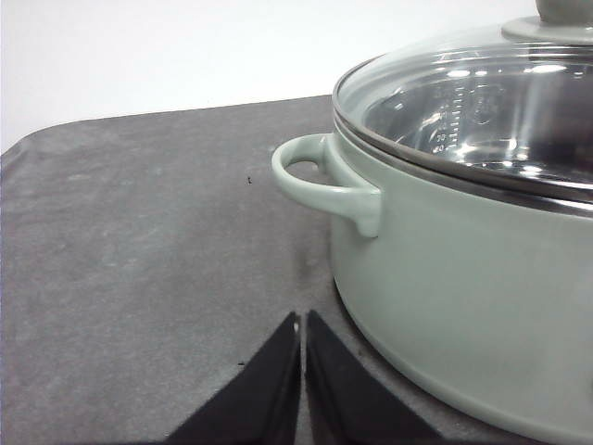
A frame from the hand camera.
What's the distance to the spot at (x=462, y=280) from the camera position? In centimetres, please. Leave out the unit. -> 16.3
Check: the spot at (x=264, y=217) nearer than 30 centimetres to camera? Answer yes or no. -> No
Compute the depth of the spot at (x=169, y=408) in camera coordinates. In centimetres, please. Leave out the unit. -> 23.9
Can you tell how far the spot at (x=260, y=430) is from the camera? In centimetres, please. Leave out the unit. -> 7.1
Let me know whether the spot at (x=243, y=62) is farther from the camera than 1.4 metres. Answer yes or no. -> No
